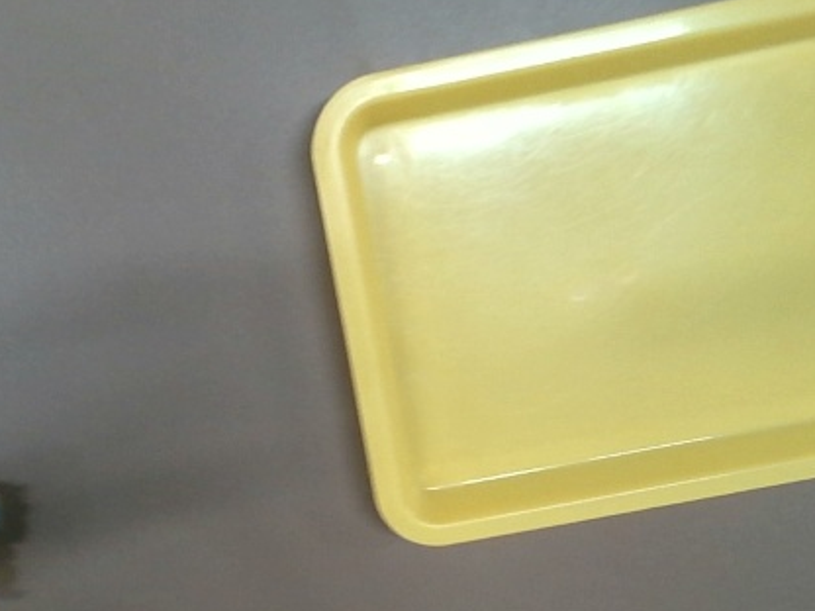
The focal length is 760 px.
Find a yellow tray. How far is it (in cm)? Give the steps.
Position in the image: (629, 249)
Edge pixels: (612, 26), (700, 495)
Size in the image = sqrt((700 - 612)^2 + (495 - 26)^2) = 477 px
True size ≈ 26.2 cm
Depth = focal length * true size / size in the image = 760 * 26.2 / 477 = 41.7 cm
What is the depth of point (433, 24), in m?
0.397
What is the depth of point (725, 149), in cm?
41.4
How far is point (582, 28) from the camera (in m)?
0.398
